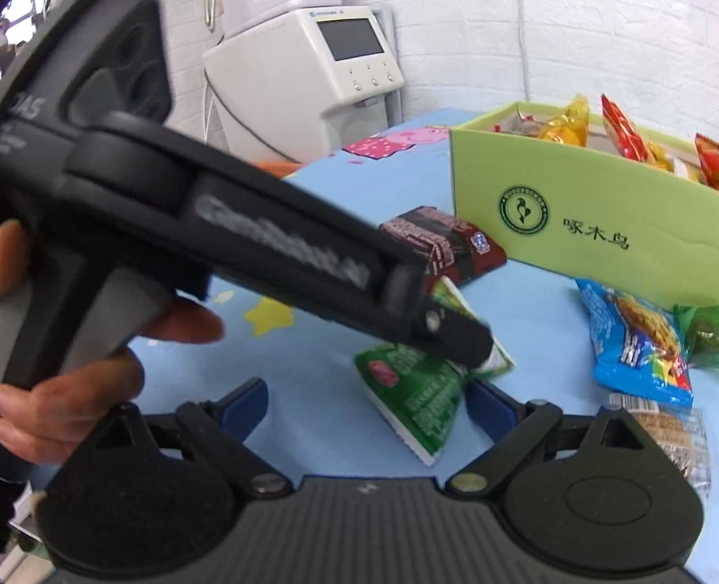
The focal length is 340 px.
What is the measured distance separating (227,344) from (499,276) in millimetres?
188

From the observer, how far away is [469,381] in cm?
13.8

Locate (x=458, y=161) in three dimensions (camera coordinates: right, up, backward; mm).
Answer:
(65, 87, -210)

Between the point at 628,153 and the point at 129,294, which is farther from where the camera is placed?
the point at 628,153

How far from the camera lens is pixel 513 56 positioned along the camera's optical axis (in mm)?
504

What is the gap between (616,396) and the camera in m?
0.113

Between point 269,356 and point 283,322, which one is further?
point 283,322

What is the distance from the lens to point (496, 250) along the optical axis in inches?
8.61

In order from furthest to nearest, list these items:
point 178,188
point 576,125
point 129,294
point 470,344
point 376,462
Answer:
point 576,125 → point 376,462 → point 470,344 → point 129,294 → point 178,188

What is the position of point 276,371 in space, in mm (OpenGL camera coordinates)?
(-48, -45, -189)

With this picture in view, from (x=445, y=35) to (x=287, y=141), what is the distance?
424 mm

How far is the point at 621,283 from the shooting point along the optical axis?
17.5cm

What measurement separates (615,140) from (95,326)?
290 millimetres

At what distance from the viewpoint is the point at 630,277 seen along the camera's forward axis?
168 millimetres

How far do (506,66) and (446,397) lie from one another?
0.679m

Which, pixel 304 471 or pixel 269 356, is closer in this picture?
pixel 304 471

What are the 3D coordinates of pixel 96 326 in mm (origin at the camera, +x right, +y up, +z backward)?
(-77, -10, -78)

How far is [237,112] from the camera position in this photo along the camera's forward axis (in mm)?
745

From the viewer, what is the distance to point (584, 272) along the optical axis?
19.1cm

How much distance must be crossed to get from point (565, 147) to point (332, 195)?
0.849 feet

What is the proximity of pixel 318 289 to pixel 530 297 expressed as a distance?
178mm

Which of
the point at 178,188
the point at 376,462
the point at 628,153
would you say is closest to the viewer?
the point at 178,188

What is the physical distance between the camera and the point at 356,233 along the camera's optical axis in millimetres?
61
